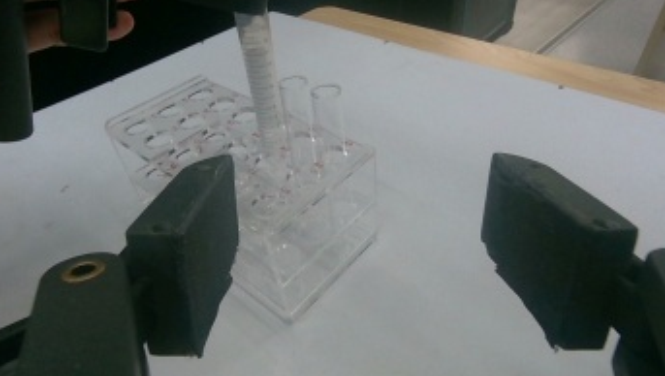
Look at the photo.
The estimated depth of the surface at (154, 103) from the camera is 28.2 cm.
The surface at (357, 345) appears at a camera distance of 21.9 cm.
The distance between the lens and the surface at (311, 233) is 22.5 cm.
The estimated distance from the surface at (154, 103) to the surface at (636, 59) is 222.6 cm.
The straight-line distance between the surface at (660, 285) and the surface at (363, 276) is 19.6 cm.
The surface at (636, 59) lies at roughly 186.6 cm from the camera.
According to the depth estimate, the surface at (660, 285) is 6.2 cm from the camera.
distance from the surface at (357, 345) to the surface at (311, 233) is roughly 6.3 cm
